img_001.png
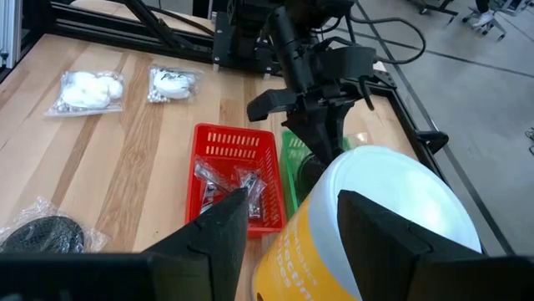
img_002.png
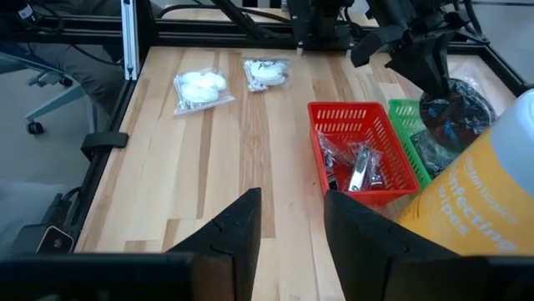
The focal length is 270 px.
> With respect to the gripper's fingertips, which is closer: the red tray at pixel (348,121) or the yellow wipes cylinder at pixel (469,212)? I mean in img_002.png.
The yellow wipes cylinder
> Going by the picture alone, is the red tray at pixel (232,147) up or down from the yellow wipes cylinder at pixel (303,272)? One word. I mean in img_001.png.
Up
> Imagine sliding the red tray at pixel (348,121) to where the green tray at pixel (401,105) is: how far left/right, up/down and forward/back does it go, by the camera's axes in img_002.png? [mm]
Right: 79 millimeters, up: 24 millimeters, back: 8 millimeters
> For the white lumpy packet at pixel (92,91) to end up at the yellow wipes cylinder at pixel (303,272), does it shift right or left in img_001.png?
Right
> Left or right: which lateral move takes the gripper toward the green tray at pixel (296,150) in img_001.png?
Right
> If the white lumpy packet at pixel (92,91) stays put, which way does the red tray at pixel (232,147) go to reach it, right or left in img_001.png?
Left
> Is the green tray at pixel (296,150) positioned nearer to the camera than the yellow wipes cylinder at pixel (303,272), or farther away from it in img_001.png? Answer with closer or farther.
Farther
